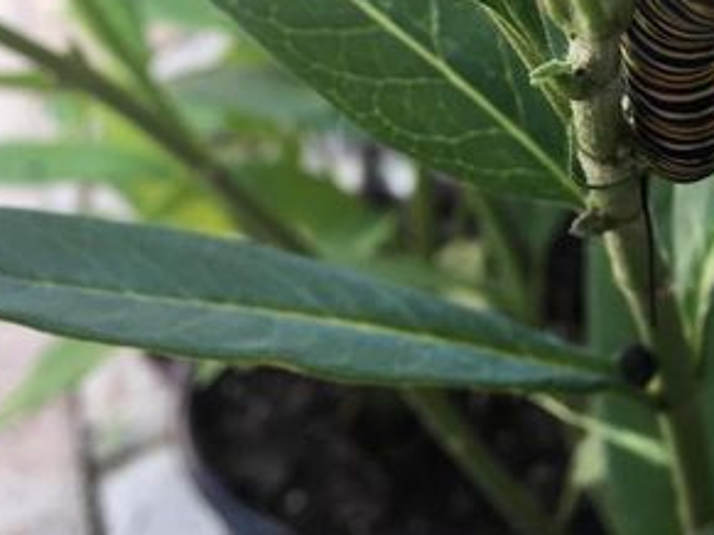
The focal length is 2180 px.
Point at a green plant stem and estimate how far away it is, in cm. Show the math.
Position in the image: (639, 271)
Edges: (580, 40), (707, 521)
Size in the image = √((707 - 580)² + (521 - 40)²) = 497 px
True size ≈ 5.6 cm
Depth = focal length · true size / size in the image = 2180 · 5.6 / 497 = 24.6 cm
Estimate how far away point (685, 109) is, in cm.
21.9
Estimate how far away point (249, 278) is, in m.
0.266
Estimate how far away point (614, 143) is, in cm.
22.9
